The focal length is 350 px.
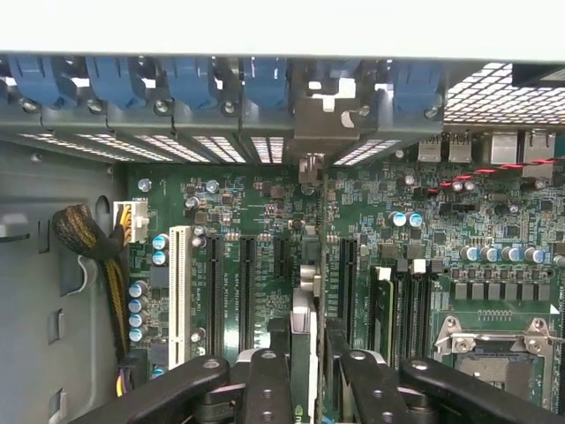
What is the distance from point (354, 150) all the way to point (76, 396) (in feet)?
0.603

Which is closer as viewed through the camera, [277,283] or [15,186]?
[15,186]

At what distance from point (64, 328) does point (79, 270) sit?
28 mm

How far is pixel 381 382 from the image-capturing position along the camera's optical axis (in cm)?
8.9

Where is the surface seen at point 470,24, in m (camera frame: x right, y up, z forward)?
(0.035, 0.036, 0.064)

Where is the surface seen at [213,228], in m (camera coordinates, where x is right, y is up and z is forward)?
(-0.042, -0.007, 0.216)

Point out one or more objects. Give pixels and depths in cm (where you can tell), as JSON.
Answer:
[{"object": "gpu", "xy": [302, 353]}, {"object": "motherboard", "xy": [494, 230], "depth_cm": 21.7}]

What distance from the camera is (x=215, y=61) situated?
0.325 ft

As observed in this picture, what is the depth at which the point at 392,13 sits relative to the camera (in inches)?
2.50

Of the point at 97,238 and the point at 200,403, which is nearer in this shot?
the point at 200,403

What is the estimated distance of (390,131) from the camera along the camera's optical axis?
0.107 meters

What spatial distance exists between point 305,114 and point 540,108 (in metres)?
0.118

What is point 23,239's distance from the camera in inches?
5.44

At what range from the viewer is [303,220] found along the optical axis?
21.6 cm

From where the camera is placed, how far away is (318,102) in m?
0.107

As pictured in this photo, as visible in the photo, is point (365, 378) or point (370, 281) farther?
point (370, 281)

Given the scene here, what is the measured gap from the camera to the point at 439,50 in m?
0.064
